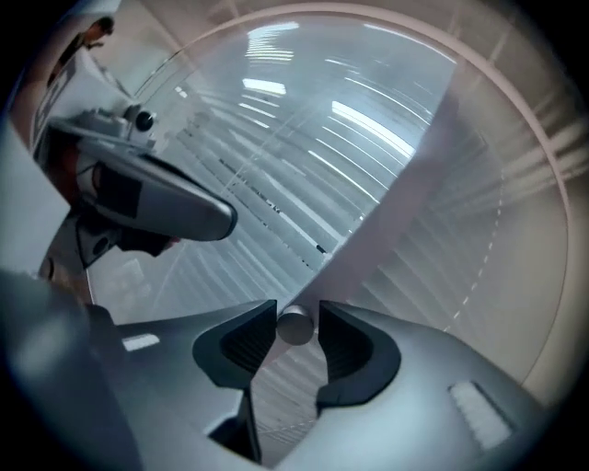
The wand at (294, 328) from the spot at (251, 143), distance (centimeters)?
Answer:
About 23.4cm.
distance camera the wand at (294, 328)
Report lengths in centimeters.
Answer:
About 9.7cm.
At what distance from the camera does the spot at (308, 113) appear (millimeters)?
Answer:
About 168mm.
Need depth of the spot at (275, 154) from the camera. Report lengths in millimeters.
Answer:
About 170mm.
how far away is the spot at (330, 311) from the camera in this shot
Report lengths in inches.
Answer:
About 3.5in.
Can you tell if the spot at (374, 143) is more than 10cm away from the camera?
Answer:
Yes.
